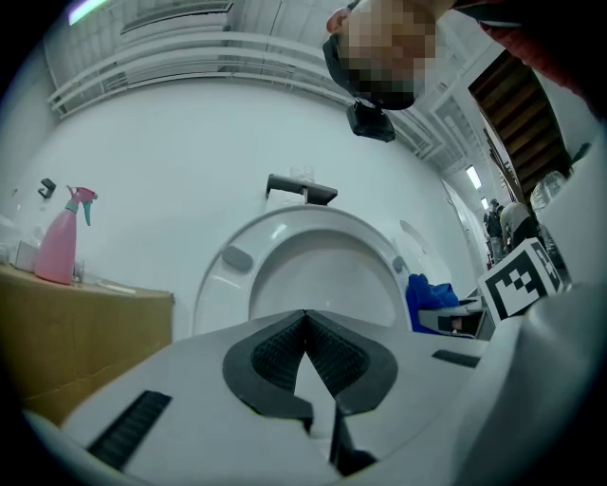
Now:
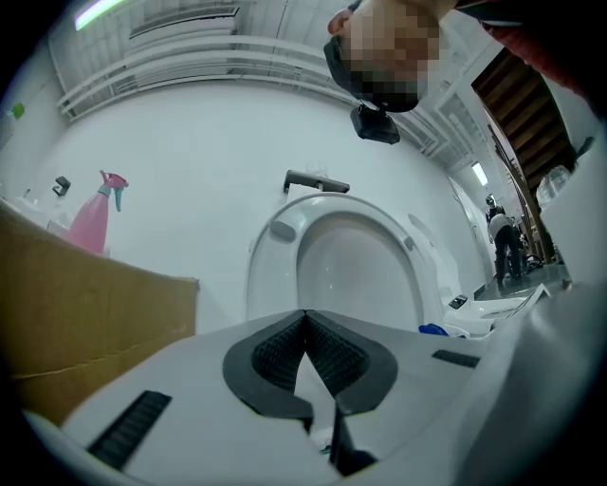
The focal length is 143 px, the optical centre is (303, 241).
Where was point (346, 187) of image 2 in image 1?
[334, 193]
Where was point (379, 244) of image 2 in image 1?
[361, 267]
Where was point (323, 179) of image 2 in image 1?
[309, 184]
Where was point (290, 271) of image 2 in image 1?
[243, 310]
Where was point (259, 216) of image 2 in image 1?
[237, 225]
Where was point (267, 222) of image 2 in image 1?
[221, 247]
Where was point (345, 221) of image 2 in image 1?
[320, 241]
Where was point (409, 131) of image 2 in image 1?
[403, 133]
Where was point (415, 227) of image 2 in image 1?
[408, 234]
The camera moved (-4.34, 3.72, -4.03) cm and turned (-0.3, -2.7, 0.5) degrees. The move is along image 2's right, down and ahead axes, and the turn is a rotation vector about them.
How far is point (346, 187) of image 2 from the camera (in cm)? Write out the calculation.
Match in image 1: (334, 193)
Lens distortion: small
With the camera's turn undone = (334, 193) rotated by (0.3, 2.7, -0.5) degrees = (341, 191)
Shift in x = 341 - 346 = -5 px, too small to triangulate
Estimated depth: about 62.3 cm
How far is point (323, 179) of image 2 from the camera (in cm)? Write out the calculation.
Match in image 1: (309, 184)
Lens distortion: small
With the camera's turn undone = (309, 184) rotated by (0.3, 2.7, -0.5) degrees = (315, 183)
Shift in x = 315 - 323 = -8 px, too small to triangulate
Estimated depth: about 58.5 cm
